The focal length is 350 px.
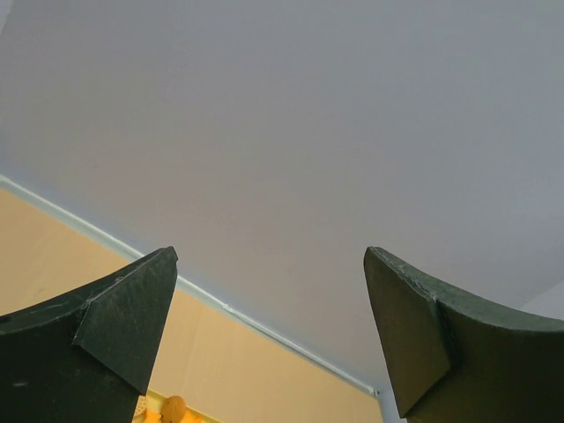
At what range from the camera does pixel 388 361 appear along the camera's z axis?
12.4 cm

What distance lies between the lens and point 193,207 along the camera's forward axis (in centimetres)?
70.5

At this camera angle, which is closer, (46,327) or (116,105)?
(46,327)

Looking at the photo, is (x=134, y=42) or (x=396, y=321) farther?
(x=134, y=42)

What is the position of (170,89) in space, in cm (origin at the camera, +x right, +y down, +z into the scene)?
(-19.4, -21.6, 58.3)

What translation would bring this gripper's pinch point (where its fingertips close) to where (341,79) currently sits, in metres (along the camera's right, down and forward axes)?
(0.100, -0.243, 0.420)

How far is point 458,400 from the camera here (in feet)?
0.245

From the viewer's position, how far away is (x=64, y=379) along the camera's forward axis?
0.075m

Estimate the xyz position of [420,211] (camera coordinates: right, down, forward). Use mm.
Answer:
(277, -9, 699)

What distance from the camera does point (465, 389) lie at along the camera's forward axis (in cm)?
7.1

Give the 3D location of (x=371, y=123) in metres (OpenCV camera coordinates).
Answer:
(0.153, -0.164, 0.607)

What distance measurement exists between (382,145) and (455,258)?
327 millimetres

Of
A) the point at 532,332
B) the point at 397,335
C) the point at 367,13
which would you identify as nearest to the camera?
the point at 532,332

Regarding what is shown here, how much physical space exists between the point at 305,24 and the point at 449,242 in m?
0.522

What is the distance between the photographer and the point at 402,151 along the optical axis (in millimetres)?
632

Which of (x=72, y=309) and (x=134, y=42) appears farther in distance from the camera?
(x=134, y=42)

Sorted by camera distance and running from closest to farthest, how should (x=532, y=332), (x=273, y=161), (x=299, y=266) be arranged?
(x=532, y=332) < (x=273, y=161) < (x=299, y=266)

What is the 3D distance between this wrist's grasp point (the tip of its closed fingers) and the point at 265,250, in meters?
0.613

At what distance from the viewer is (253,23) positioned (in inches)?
20.76

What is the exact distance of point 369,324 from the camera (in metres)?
0.873

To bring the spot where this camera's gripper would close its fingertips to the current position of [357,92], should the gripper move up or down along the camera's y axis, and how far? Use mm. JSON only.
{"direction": "up", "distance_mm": 226}

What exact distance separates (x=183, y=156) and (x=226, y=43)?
21.5cm

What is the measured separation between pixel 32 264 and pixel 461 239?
32.43 inches

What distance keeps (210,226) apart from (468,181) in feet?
1.720

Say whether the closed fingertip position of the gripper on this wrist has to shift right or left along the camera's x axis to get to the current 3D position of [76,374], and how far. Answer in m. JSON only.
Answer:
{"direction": "left", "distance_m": 0.042}

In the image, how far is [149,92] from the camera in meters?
0.586
